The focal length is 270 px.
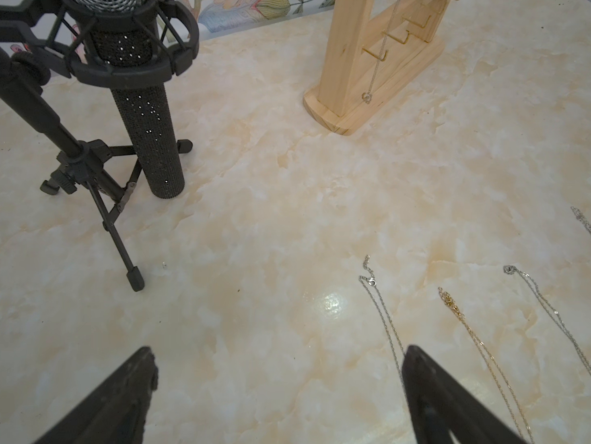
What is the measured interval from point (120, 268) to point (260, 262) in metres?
0.146

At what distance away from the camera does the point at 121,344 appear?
24.8cm

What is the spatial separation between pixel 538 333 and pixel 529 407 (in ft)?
0.207

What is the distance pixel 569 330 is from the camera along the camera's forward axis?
0.910ft

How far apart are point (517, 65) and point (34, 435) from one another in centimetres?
71.0

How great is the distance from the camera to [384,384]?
0.250 metres

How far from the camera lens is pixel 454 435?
0.074 m

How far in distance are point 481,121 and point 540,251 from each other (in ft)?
0.566

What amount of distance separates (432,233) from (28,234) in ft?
1.461

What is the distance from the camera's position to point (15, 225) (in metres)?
0.286

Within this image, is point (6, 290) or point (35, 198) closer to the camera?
point (6, 290)

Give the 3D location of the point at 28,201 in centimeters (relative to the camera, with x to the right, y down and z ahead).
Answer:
(-31.3, -2.2, 29.8)

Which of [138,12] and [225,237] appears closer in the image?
[138,12]

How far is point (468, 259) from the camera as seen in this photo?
11.79 inches

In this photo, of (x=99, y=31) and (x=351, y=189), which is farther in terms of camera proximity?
(x=351, y=189)

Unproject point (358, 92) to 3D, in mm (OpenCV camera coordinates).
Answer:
(85, -168, 371)

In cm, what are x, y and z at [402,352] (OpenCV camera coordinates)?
(9.7, 11.1, 26.1)

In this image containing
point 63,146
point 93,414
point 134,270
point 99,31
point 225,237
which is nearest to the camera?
point 93,414

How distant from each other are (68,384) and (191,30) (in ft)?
0.959

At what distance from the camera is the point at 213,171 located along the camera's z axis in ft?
1.069

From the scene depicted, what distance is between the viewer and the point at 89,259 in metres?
0.276

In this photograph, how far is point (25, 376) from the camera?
23.4cm

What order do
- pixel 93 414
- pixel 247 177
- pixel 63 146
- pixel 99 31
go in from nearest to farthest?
pixel 93 414
pixel 99 31
pixel 63 146
pixel 247 177
